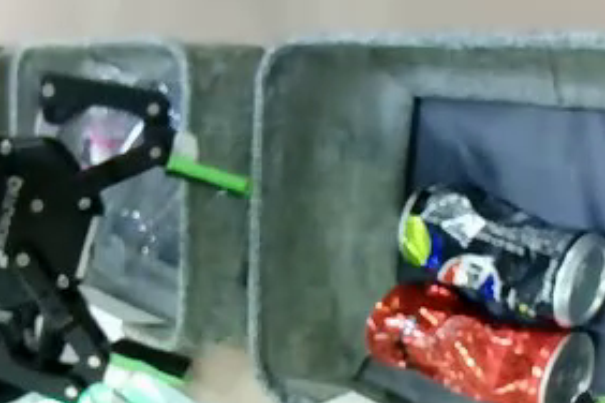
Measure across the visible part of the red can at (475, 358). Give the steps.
Real span ≈ 4.4 cm
Opposite edges: (464, 394), (489, 319)
Apparent span = √((489 − 464)² + (394 − 319)²) = 79 px
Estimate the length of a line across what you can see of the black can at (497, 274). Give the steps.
Real span ≈ 5.8 cm
Opposite edges: (485, 310), (520, 211)
Apparent span = √((520 − 485)² + (310 − 211)²) = 105 px
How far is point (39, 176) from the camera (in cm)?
32.9
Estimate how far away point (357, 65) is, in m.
0.47
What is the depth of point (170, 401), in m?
0.94
